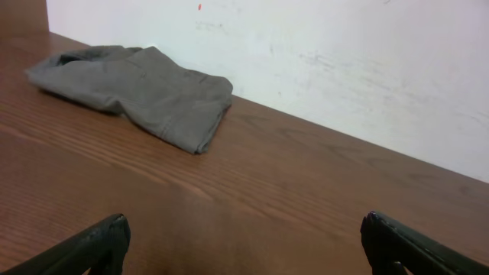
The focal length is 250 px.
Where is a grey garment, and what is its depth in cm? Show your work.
Location: (127, 81)
Endpoints: (63, 52), (219, 120)
Size in the image = sqrt((219 - 63)^2 + (120 - 52)^2) = 170 px
Real size ≈ 30.8 cm
Depth = focal length * real size / size in the image = 250 * 30.8 / 170 = 45.3 cm
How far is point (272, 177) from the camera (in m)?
0.394
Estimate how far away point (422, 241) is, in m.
0.072
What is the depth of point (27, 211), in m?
0.237
